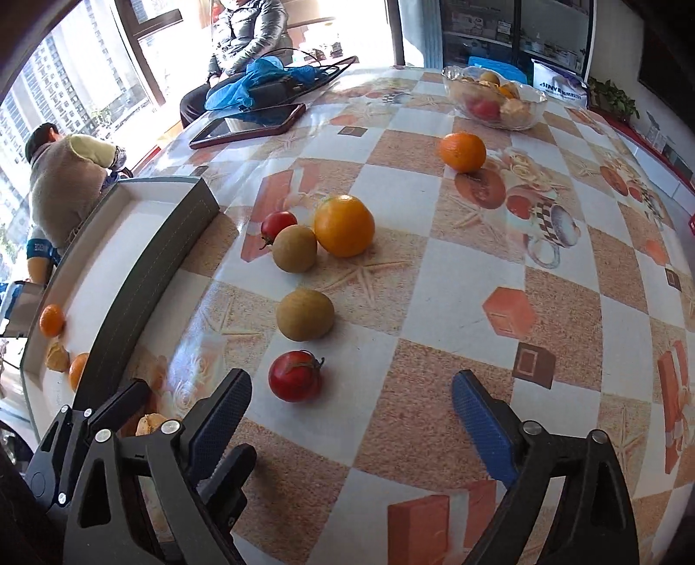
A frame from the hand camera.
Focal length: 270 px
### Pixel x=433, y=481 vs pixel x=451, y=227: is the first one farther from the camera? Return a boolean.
False

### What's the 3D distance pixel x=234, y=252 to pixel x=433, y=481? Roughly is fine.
18 cm

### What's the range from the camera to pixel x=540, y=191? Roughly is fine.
16 cm

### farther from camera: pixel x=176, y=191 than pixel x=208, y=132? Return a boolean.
False

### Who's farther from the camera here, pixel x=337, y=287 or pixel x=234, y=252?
Pixel x=234, y=252

